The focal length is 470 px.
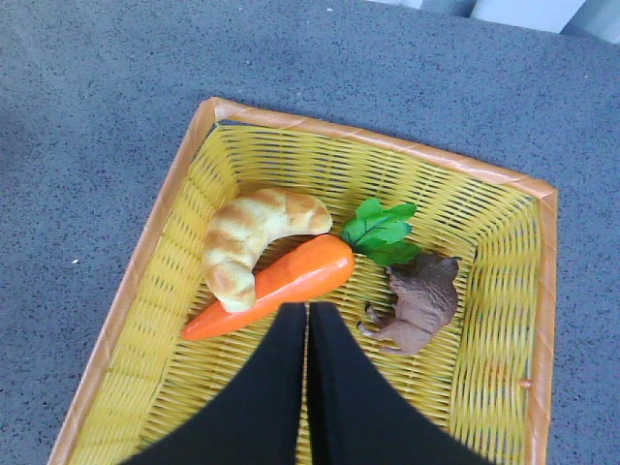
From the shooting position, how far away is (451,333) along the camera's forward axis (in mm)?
372

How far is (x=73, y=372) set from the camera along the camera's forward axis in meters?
0.35

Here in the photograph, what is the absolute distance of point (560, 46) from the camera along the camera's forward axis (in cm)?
48.2

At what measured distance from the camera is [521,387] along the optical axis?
0.31 metres

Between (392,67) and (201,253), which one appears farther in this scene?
(392,67)

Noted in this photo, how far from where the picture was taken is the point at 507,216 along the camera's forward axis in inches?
14.59

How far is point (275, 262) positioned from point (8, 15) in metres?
0.35

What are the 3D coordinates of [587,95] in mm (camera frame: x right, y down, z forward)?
(269, -125, 470)

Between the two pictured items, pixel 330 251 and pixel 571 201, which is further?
pixel 571 201

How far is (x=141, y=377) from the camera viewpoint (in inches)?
12.95

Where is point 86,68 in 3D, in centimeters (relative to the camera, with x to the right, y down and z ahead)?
(-20.7, -14.1, 43.6)

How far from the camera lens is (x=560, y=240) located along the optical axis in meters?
0.42

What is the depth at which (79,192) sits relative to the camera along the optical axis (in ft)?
1.31

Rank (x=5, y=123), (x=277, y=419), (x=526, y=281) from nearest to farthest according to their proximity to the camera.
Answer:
(x=277, y=419) < (x=526, y=281) < (x=5, y=123)

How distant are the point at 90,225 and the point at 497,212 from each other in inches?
12.88

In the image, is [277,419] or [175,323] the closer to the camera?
[277,419]

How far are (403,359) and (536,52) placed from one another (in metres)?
0.33

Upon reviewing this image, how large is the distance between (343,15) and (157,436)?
0.41 metres

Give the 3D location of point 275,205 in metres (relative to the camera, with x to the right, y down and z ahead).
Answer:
(-0.028, -0.012, 0.353)

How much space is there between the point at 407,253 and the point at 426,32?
0.788 feet

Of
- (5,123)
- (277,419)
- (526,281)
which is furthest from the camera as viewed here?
(5,123)

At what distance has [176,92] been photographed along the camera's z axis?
0.43 m

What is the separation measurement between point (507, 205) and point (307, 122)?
165mm
